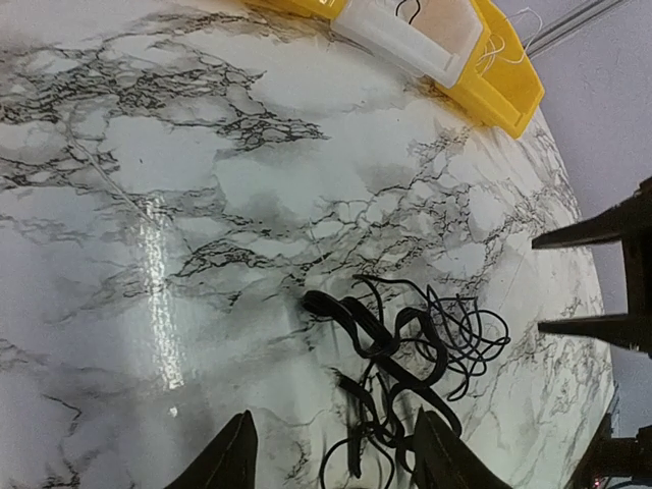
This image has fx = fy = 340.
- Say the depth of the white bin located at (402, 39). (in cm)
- about 22.8 cm
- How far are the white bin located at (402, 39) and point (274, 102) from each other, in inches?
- about 4.9 in
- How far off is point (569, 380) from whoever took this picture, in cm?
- about 32.5 cm
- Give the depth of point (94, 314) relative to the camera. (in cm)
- about 11.1 cm
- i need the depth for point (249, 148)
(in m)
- about 0.171 m
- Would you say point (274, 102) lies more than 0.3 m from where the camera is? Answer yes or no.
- no
